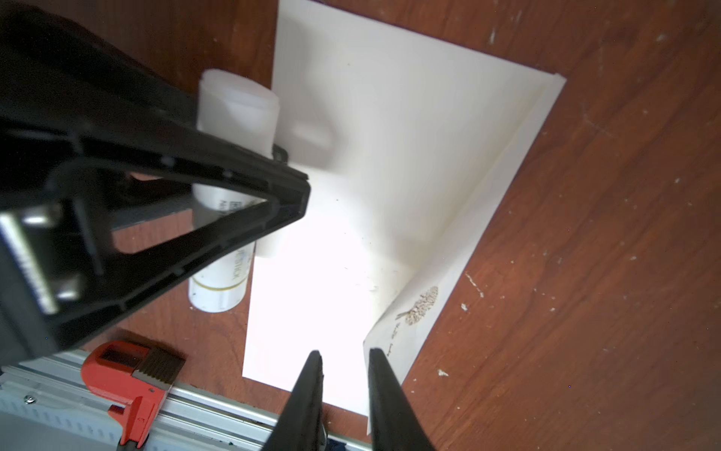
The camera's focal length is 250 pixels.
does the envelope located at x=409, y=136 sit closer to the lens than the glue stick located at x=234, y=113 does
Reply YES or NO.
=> NO
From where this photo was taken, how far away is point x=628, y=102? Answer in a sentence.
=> Point x=628, y=102 appears at a camera distance of 9.6 cm.
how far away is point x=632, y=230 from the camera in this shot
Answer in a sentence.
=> In this image, the depth of point x=632, y=230 is roughly 11.5 cm.
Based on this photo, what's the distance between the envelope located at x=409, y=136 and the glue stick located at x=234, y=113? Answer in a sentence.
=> From the envelope located at x=409, y=136 to the glue stick located at x=234, y=113 it is 6.9 cm.
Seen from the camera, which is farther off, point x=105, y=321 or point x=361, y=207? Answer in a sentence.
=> Of point x=105, y=321 and point x=361, y=207, the more remote from the camera is point x=361, y=207.
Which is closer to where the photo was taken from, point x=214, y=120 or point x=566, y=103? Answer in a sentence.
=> Comparing how far point x=214, y=120 and point x=566, y=103 are from the camera, the nearer is point x=214, y=120.
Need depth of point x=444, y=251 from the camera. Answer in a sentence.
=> The camera's distance to point x=444, y=251 comes out to 12.9 cm.
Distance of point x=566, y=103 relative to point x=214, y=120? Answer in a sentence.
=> In the real scene, point x=214, y=120 and point x=566, y=103 are separated by 12.7 cm, point to point.
